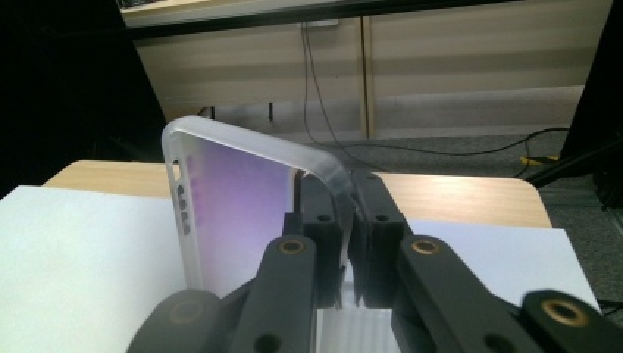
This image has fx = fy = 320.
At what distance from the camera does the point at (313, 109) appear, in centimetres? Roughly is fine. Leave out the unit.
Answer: 199
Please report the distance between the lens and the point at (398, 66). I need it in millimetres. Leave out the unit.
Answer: 1373
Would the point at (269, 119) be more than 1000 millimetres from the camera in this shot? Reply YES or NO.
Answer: YES
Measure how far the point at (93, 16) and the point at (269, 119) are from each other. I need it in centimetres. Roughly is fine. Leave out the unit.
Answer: 104
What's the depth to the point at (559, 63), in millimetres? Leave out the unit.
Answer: 1250
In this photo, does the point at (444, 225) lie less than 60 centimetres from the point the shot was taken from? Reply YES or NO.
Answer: YES
